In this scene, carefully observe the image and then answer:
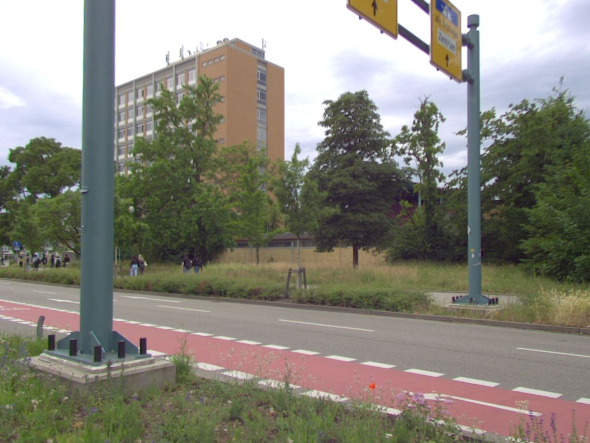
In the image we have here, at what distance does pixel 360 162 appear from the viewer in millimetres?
31480

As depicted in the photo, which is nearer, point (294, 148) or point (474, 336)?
point (474, 336)

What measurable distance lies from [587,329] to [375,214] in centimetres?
1951

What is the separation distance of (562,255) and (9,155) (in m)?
81.7

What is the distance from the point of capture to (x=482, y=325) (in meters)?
12.2

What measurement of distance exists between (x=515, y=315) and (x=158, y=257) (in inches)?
1833

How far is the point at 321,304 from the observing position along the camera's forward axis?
53.7 feet

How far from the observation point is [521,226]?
27.2 m

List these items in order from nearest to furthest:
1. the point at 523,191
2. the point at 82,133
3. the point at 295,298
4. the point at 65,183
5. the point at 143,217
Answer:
the point at 82,133 → the point at 295,298 → the point at 523,191 → the point at 143,217 → the point at 65,183

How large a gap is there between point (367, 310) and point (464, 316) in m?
2.97

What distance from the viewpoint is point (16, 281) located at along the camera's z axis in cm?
3777

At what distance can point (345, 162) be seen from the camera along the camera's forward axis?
3124 cm

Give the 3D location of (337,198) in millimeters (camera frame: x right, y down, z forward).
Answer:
(2907, -1533, 34825)

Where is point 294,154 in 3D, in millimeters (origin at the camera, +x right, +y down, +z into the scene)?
(-18, -2341, 18474)

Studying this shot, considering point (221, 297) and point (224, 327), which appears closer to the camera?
point (224, 327)

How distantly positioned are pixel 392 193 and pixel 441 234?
277 inches

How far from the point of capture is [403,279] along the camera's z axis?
2447 cm

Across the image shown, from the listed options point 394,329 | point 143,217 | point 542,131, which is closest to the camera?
point 394,329

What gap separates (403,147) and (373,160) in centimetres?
362

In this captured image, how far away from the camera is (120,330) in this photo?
11.0 metres

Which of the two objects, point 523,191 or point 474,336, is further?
point 523,191

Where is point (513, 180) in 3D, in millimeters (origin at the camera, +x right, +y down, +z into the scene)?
(11773, -2127, 27457)

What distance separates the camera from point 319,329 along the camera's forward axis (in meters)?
11.7
